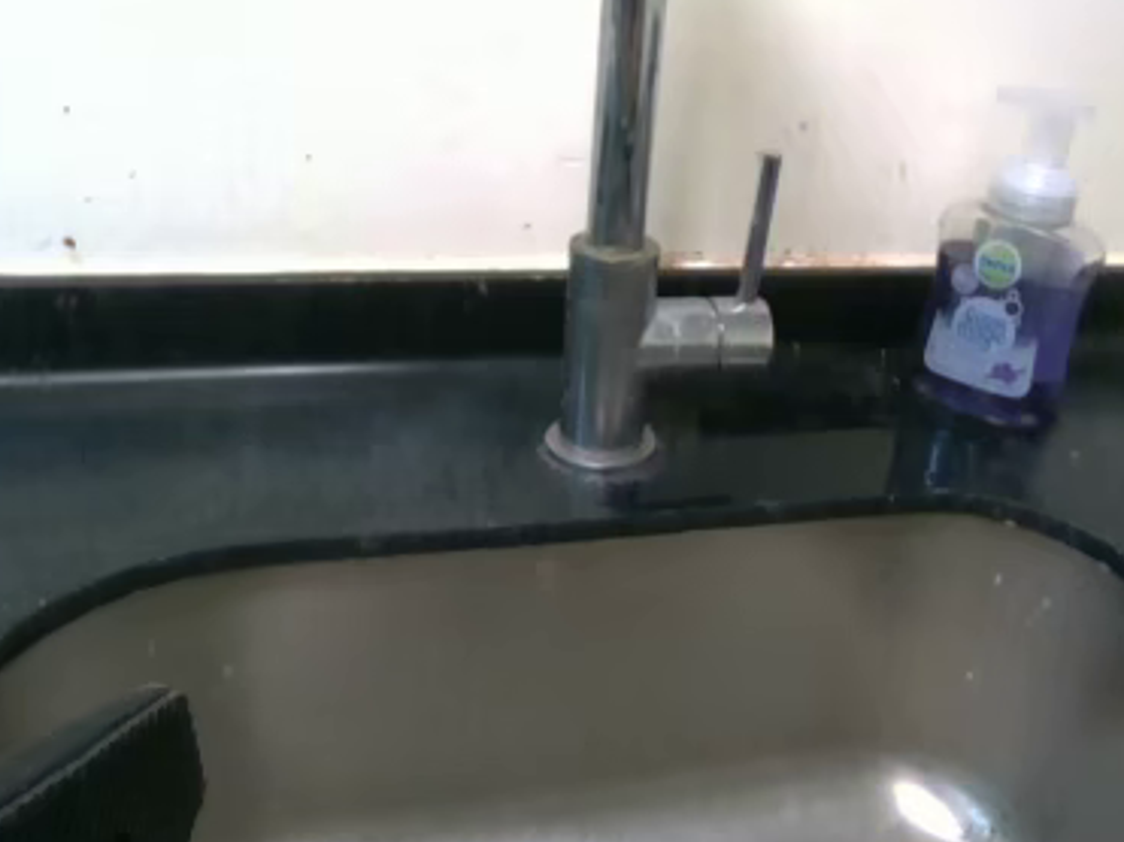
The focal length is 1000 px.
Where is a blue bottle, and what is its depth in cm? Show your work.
Position in the image: (1022, 258)
Edges: (966, 414), (1068, 97)
Span in pixels = sqrt((1068 - 966)^2 + (414 - 97)^2) = 333 px
True span ≈ 16.2 cm
Distance = focal length * true span / span in pixels = 1000 * 16.2 / 333 = 48.6 cm
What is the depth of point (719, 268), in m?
0.536
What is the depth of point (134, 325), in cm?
45.8
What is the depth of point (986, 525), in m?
0.453
